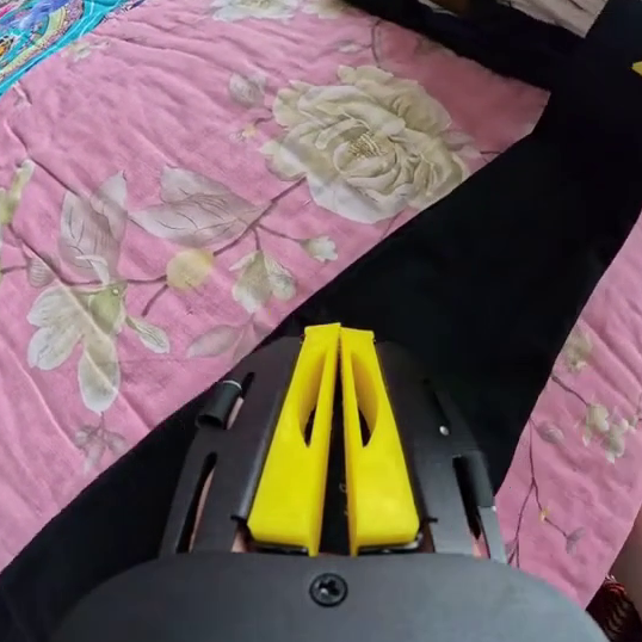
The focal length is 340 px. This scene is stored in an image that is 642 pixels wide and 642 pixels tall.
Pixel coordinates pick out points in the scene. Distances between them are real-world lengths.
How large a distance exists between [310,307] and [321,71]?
22.9cm

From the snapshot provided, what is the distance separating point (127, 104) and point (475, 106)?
0.327m

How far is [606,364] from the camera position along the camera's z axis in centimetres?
21.6

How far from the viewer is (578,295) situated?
0.227m

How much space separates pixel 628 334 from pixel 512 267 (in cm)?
14.5

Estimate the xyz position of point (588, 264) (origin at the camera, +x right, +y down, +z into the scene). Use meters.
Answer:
(0.234, -0.051, 0.234)

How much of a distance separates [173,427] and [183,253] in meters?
0.114

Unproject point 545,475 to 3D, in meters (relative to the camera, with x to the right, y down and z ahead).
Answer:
(0.158, 0.109, 0.189)

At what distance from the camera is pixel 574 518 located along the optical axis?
7.13 inches

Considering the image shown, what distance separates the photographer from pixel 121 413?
180 mm

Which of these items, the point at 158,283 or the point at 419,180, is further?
the point at 419,180

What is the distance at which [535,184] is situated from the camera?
24.8 cm

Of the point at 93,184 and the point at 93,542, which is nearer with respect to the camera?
the point at 93,542

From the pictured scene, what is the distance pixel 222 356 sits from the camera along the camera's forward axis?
0.655 feet

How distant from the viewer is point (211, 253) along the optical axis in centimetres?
21.7

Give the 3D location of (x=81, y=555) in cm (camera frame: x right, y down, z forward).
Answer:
(-13.7, 13.0, 13.2)

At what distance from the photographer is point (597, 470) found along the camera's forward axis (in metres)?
0.193

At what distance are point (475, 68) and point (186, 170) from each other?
333mm

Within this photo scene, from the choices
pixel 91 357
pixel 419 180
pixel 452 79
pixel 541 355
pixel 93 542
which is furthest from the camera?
pixel 452 79

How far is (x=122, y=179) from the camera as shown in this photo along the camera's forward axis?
217 mm

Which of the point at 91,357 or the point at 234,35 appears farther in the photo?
the point at 234,35

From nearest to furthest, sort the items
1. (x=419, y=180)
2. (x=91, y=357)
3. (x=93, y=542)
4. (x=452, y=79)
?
(x=93, y=542) → (x=91, y=357) → (x=419, y=180) → (x=452, y=79)

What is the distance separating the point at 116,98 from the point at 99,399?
258 millimetres
